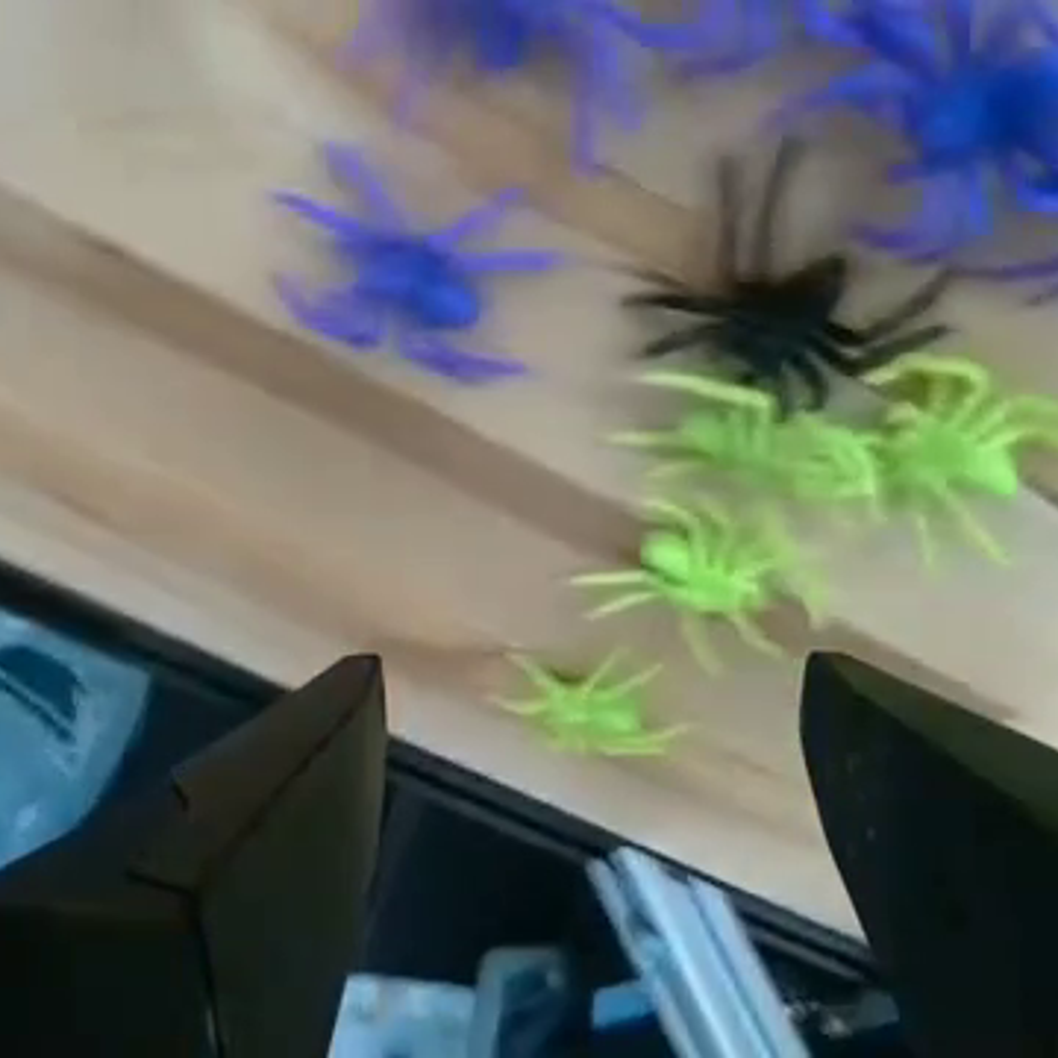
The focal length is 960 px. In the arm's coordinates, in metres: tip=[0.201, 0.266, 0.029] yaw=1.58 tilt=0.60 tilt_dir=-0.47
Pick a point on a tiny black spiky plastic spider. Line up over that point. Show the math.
Tiny black spiky plastic spider: pixel (765, 324)
Going straight down, the gripper lands at: (668, 496)
Gap right in the picture ~ 0.006 m
Gap up in the picture ~ 0.031 m
Picture right, in the arm's axes = (cos(yaw), sin(yaw)) = (cos(1.58), sin(1.58)) = (-0.009, 1.000)
Picture up, in the arm's axes = (-sin(yaw), cos(yaw)) = (-1.000, -0.009)
Move = gap right * picture right + gap up * picture up = 0.006 * (-0.009, 1.000) + 0.031 * (-1.000, -0.009) = (-0.031, 0.006) m
New position = tip + move = (0.201, 0.266) + (-0.031, 0.006) = (0.170, 0.272) m
Length of the move = sqrt((-0.031)**2 + 0.006**2) = 0.032 m
Lined up already (within 0.02 m)? 0.032 >= 0.02, so no
